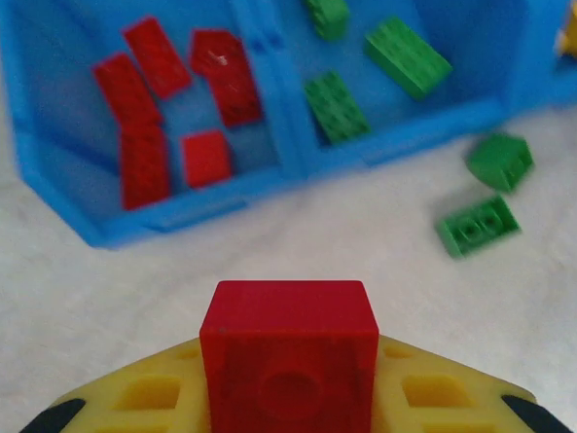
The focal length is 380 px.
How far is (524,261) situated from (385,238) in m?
0.105

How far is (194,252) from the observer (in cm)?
30.7

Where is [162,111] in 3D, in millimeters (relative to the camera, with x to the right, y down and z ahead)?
(-108, -91, 327)

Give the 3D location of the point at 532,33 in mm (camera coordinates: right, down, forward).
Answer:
(137, -103, 211)

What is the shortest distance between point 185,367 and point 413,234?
25.3cm

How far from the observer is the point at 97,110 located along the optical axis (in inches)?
11.77

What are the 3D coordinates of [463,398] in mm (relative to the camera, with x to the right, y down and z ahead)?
(30, 31, 65)

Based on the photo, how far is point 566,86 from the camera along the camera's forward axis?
252 mm

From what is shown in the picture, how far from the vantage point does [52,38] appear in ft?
0.883

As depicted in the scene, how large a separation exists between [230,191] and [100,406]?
0.202 metres

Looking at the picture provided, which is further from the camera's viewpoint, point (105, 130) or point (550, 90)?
point (105, 130)

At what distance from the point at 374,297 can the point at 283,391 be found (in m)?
0.232

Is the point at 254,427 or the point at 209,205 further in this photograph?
the point at 209,205

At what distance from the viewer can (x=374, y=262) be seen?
29.6cm

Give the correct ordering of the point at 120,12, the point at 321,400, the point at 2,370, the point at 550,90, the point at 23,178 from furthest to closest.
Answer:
1. the point at 120,12
2. the point at 2,370
3. the point at 550,90
4. the point at 23,178
5. the point at 321,400

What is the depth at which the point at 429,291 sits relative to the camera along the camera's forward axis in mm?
289

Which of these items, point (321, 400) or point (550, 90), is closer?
point (321, 400)

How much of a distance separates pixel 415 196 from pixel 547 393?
0.167 meters

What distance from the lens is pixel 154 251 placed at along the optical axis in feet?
1.015

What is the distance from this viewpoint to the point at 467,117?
25.3cm

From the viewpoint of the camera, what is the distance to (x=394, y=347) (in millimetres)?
82

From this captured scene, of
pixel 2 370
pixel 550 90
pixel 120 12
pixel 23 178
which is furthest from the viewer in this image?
pixel 120 12

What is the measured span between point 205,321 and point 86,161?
234 millimetres
